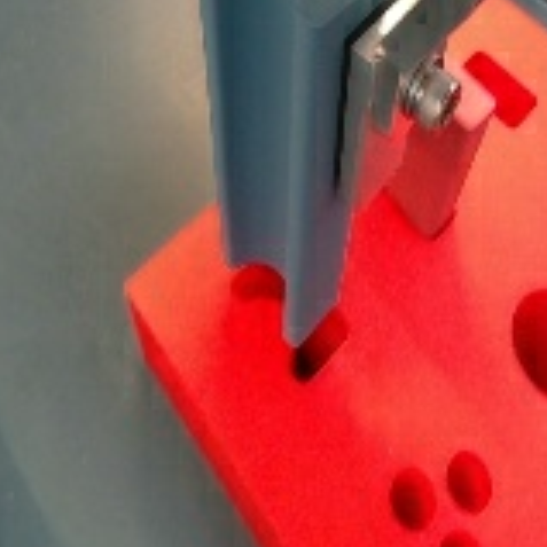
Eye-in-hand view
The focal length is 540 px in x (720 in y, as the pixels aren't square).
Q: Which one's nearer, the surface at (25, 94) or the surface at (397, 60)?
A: The surface at (397, 60).
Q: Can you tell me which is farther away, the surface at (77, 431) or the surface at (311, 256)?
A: The surface at (77, 431).
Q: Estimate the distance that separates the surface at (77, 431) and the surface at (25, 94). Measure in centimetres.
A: 15.8 cm.
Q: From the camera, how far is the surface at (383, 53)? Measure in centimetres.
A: 10.7 cm.
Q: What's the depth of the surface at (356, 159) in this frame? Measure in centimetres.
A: 12.7 cm.
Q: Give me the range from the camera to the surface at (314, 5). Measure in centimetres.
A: 10.4 cm.
